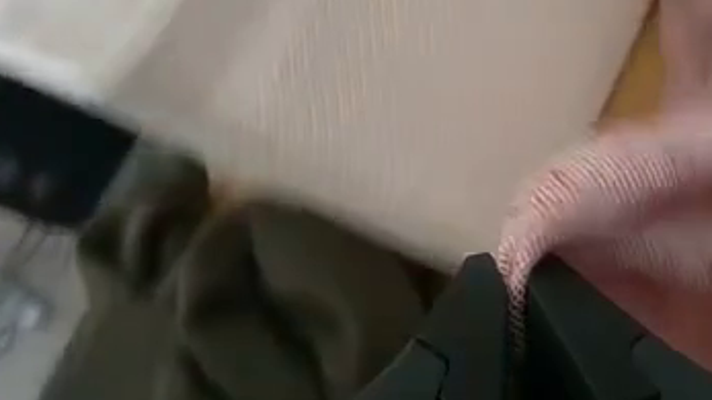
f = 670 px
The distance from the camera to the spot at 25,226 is 305.9 centimeters.
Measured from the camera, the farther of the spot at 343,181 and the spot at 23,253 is the spot at 23,253.
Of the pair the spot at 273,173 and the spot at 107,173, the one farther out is the spot at 107,173.
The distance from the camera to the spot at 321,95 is 24.3 centimeters.
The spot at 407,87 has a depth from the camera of 26.7 centimeters.
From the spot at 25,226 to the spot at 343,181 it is 312.9 centimeters.
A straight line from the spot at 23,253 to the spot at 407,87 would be 312.0 centimeters long.
